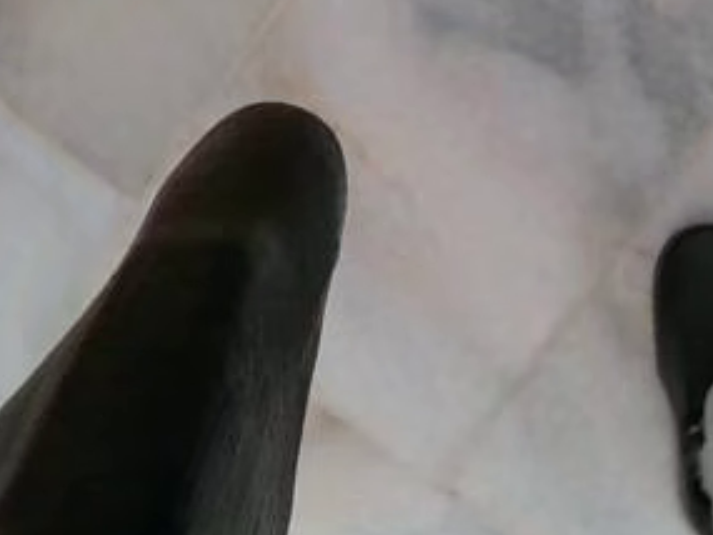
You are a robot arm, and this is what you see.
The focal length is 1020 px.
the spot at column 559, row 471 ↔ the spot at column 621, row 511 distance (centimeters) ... 5
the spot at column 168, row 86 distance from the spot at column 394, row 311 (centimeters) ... 21
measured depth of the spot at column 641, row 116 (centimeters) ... 62
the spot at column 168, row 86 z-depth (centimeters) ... 69
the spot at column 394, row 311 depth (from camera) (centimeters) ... 67
